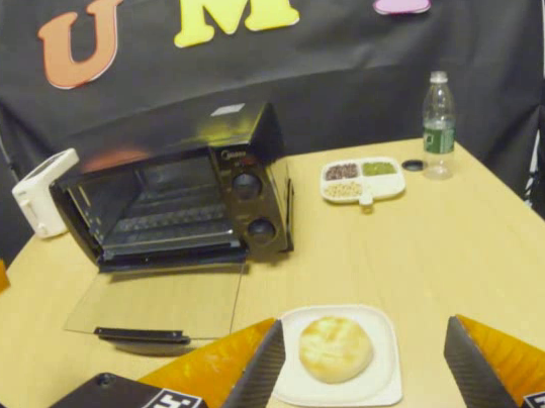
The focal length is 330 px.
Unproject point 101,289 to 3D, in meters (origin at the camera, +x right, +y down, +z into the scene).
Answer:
(-0.316, 0.165, 0.497)

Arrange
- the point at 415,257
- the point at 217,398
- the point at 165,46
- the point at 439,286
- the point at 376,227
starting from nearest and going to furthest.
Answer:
the point at 217,398, the point at 439,286, the point at 415,257, the point at 376,227, the point at 165,46

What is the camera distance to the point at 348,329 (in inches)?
11.93

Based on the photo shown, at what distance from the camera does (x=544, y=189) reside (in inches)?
30.55

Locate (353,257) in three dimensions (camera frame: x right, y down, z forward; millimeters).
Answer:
(111, 85, 436)

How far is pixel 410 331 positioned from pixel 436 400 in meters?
0.099

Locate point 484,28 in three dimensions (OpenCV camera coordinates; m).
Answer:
(0.572, -0.595, 0.655)

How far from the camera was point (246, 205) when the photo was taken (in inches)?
16.94

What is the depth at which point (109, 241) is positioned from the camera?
0.528 metres

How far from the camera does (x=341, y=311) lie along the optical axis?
35.8 cm

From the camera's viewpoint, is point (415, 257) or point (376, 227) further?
point (376, 227)

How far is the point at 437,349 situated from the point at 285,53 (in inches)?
33.75

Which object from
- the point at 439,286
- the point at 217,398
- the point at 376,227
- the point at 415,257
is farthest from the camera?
the point at 376,227

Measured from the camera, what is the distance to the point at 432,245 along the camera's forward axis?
0.406 meters

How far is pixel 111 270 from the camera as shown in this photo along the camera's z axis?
515mm

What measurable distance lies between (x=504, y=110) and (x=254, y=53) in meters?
0.764

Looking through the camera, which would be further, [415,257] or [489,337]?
[415,257]

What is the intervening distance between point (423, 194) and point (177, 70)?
78.1 centimetres

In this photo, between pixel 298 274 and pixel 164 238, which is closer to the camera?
pixel 298 274

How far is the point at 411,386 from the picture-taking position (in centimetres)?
24.9

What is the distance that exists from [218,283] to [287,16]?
0.784 m

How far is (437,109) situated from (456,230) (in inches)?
9.68

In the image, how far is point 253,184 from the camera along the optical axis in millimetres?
401
